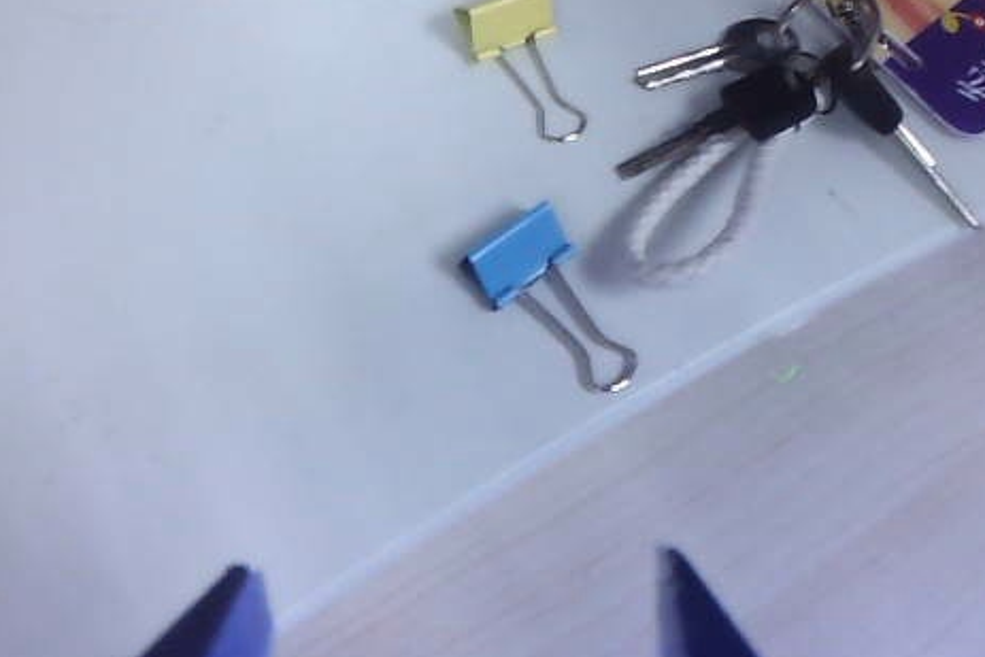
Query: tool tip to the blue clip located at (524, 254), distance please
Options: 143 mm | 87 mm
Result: 143 mm
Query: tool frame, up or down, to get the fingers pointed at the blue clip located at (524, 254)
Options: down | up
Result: down
